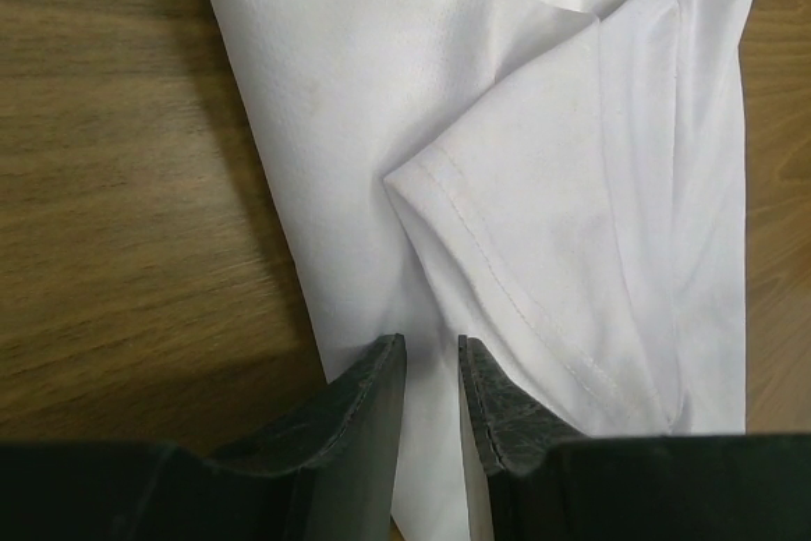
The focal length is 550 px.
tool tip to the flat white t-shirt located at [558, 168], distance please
roughly 3.0 in
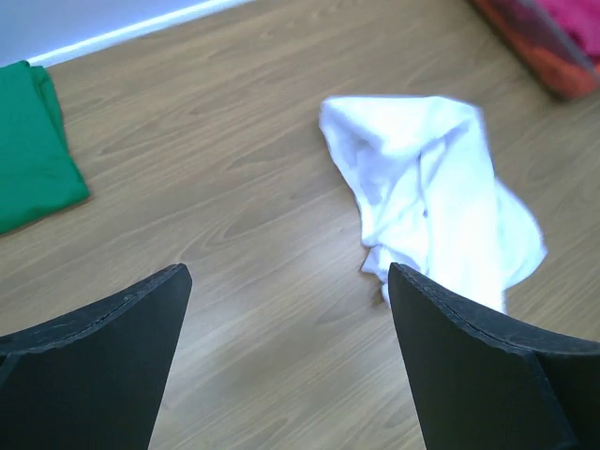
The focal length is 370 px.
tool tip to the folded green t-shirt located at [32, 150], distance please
roughly 16.4 in
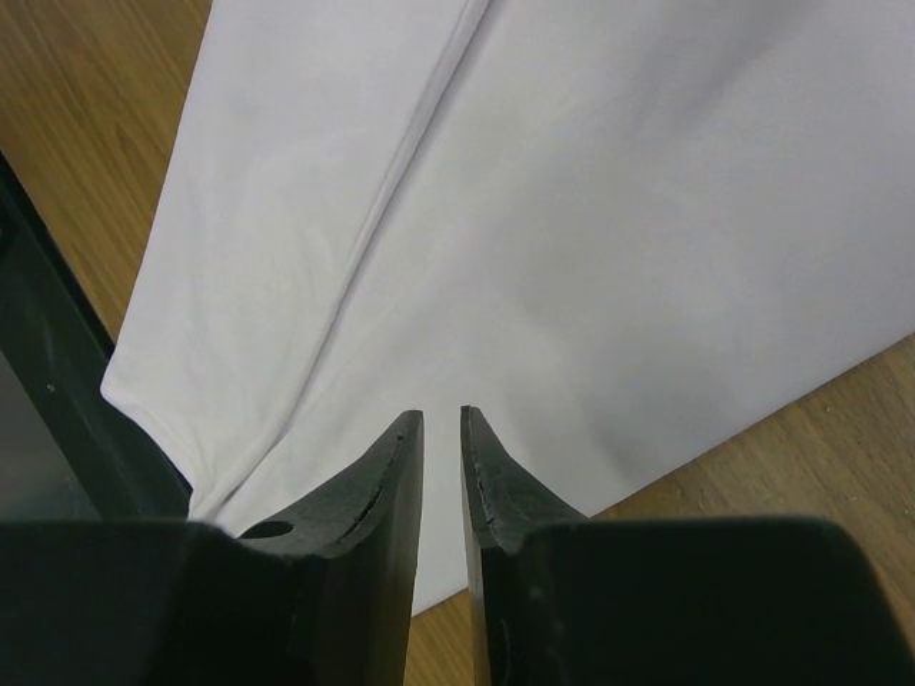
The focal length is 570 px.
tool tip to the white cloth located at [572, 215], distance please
roughly 2.8 in
